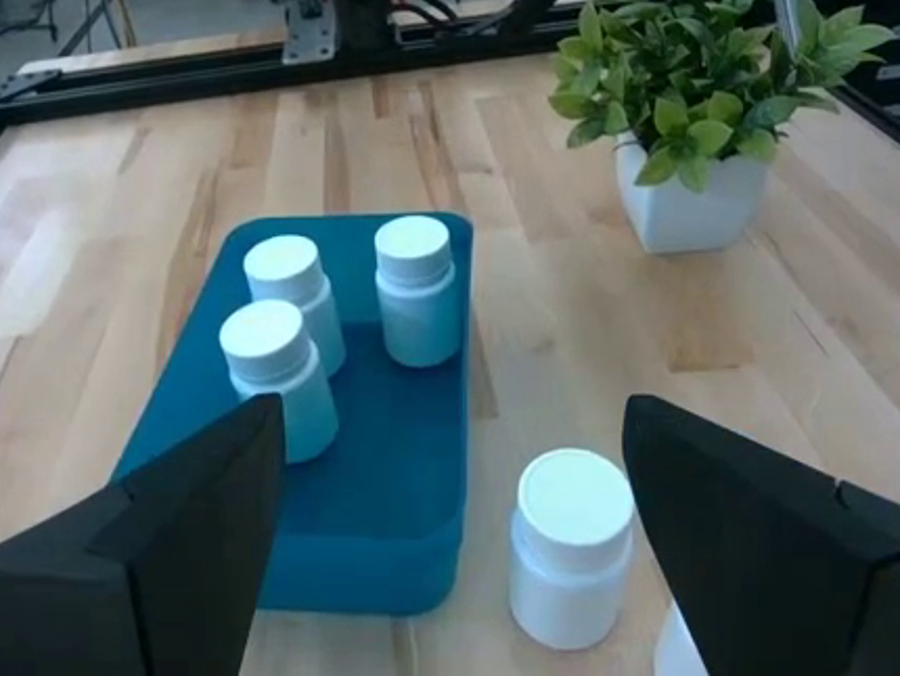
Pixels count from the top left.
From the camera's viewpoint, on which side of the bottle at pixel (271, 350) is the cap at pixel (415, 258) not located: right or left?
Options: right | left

left

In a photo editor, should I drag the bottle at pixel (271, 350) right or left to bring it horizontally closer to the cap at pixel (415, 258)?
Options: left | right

right

